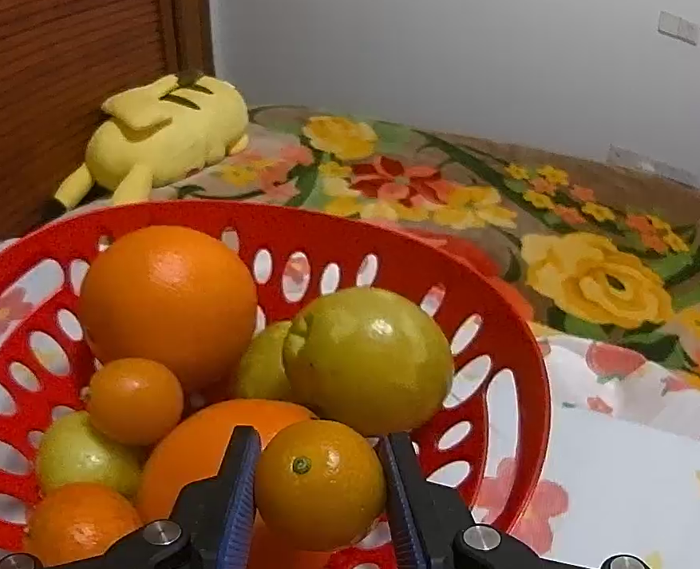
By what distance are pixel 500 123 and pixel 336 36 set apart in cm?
75.4

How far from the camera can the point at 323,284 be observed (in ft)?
0.876

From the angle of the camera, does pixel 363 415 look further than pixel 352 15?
No

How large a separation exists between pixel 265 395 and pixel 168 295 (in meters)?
0.060

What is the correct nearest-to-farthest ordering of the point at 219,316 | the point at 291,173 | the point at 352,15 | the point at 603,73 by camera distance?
the point at 219,316 < the point at 291,173 < the point at 603,73 < the point at 352,15

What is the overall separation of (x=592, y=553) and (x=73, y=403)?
27.2cm

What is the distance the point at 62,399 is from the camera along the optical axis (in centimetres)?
20.9

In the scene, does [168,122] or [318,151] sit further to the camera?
[318,151]

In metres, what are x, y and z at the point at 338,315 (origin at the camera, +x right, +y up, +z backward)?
(-0.004, -0.011, -0.174)

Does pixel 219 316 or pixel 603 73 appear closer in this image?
pixel 219 316

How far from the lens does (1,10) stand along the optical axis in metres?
0.593

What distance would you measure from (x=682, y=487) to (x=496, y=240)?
0.716m

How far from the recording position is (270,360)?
8.51 inches

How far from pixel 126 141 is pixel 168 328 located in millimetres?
796

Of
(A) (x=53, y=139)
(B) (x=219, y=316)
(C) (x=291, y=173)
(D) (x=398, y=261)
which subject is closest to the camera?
(B) (x=219, y=316)

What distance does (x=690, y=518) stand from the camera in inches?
8.05

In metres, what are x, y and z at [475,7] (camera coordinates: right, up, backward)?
(0.483, 1.044, -1.607)

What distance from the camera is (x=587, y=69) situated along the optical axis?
62.97 inches

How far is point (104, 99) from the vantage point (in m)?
0.913

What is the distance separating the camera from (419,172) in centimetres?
110.1

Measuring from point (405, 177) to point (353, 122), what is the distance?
0.969 feet

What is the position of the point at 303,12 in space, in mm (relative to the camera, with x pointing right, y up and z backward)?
(-176, 1135, -1824)

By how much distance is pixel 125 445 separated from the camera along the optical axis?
6.56 inches
